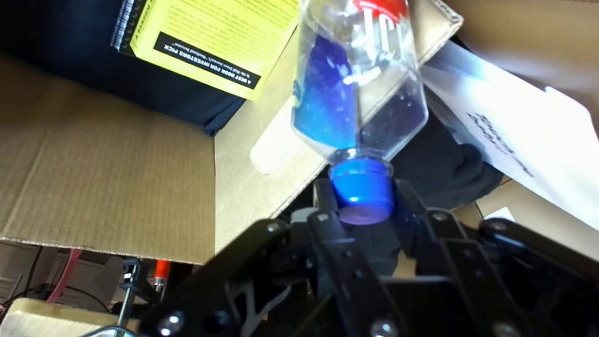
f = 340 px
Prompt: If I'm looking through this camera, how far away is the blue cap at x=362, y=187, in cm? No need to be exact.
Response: The blue cap at x=362, y=187 lies at roughly 15 cm from the camera.

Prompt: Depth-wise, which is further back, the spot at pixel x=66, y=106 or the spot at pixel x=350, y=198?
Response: Comparing the spot at pixel x=350, y=198 and the spot at pixel x=66, y=106, the more distant object is the spot at pixel x=66, y=106.

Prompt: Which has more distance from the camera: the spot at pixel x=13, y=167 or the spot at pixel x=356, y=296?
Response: In this photo, of the spot at pixel x=356, y=296 and the spot at pixel x=13, y=167, the more distant one is the spot at pixel x=13, y=167.

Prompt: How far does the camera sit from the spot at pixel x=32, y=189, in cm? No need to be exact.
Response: Seen from the camera, the spot at pixel x=32, y=189 lies at a depth of 31 cm.

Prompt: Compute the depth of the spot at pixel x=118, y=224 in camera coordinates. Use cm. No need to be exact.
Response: The z-distance from the camera to the spot at pixel x=118, y=224 is 33 cm.

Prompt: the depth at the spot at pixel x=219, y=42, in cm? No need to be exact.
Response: The z-distance from the camera to the spot at pixel x=219, y=42 is 38 cm.

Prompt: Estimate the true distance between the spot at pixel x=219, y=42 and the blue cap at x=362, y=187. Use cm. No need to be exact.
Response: Straight-line distance, the spot at pixel x=219, y=42 to the blue cap at x=362, y=187: 29 cm.

